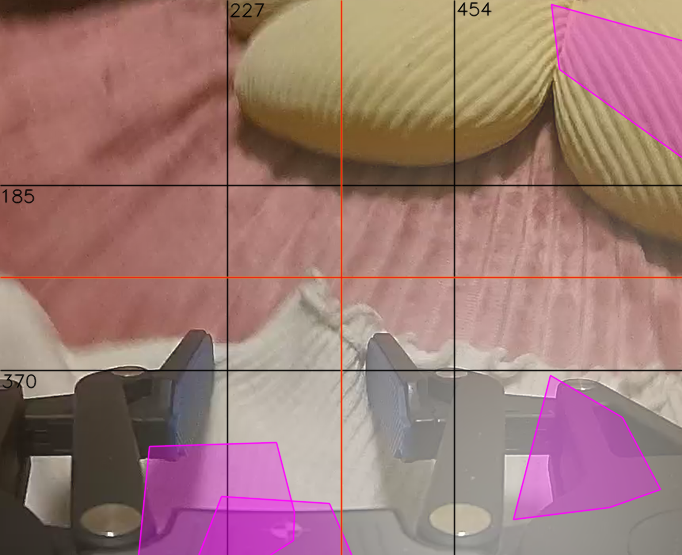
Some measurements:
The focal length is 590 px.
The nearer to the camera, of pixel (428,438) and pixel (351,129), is pixel (428,438).
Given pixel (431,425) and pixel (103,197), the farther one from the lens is pixel (103,197).
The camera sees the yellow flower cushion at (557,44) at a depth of 24.3 cm.
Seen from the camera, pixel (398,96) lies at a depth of 22.5 cm.
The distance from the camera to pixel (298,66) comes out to 24.3 cm.
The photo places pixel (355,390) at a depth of 14.0 cm.
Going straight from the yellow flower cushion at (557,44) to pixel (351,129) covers 10.6 cm.
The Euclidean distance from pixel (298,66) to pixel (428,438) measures 19.0 cm.
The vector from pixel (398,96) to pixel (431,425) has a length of 16.0 cm.
